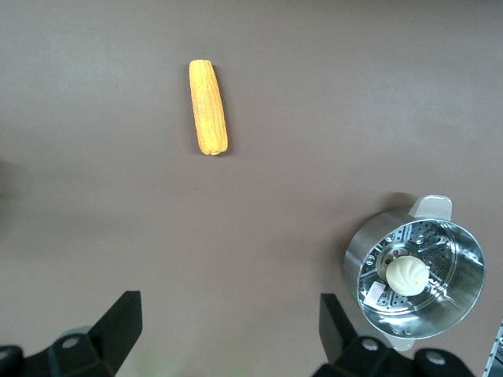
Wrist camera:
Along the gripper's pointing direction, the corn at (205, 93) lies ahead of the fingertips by 34.6 centimeters.
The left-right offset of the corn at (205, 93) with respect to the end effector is 6.3 centimeters left.
